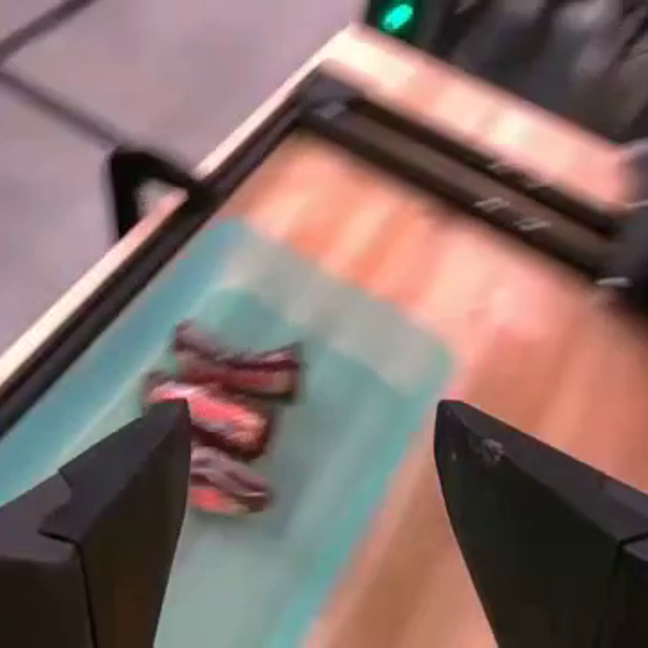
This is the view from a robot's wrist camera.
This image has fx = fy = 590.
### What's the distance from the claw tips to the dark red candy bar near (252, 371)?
10.8 in

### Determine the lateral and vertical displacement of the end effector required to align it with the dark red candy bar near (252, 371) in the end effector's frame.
0.8 in left, 4.0 in down

